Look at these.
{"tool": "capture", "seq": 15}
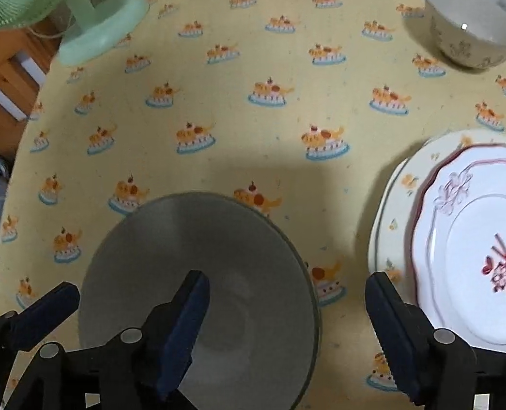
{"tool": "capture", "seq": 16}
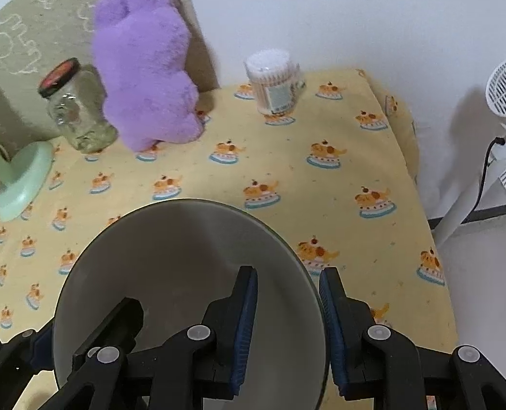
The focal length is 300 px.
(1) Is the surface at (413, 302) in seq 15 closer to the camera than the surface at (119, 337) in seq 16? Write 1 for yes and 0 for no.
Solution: 0
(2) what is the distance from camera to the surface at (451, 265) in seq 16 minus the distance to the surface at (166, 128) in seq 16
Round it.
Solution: ~52 centimetres
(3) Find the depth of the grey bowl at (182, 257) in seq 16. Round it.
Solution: ~14 centimetres
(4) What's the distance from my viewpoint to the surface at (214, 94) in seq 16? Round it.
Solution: ~42 centimetres
